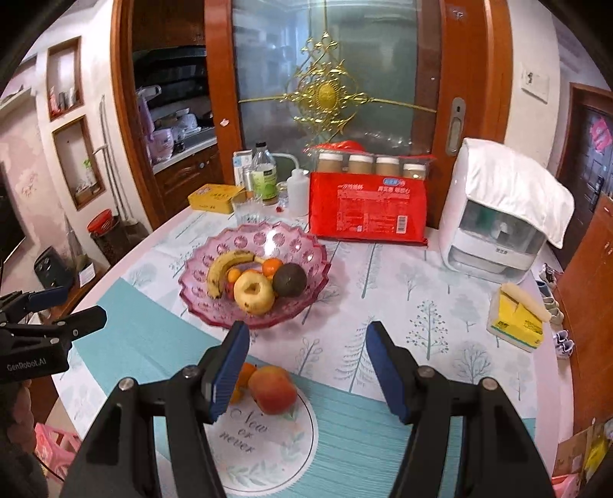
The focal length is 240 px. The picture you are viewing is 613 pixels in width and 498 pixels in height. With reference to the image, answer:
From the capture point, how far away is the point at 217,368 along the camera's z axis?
0.078 metres

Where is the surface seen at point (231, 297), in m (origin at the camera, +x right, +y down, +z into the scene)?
(-0.141, 0.063, 0.415)

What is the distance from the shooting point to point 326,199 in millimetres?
507

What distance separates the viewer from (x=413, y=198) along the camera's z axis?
48.1cm

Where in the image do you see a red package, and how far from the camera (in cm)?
(368,210), 50.3 cm

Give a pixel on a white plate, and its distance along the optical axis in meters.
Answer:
[267, 441], 0.248 meters

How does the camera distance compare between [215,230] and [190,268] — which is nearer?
[190,268]

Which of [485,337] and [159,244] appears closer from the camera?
[485,337]

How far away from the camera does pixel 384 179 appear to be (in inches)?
18.70

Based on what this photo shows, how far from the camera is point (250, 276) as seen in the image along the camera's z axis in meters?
0.376

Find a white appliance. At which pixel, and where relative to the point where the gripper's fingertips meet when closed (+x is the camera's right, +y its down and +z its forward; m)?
(498, 221), offset (0.392, -0.123, 0.228)

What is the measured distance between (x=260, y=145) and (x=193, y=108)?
1.855 m

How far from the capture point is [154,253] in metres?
0.549

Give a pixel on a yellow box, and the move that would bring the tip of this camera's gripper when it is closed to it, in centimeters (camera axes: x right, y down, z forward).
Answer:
[214,197], offset (-29.1, -24.5, 54.3)

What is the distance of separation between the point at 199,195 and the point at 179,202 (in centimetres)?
96.3

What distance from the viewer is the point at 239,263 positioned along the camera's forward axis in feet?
1.514

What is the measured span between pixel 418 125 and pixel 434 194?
0.639ft

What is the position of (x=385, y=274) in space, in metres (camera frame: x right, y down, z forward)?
(0.165, 0.022, 0.478)

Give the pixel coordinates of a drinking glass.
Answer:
(248, 210)

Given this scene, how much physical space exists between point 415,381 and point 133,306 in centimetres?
55.5

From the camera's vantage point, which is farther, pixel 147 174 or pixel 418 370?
pixel 147 174

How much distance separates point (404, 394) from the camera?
6.4 centimetres
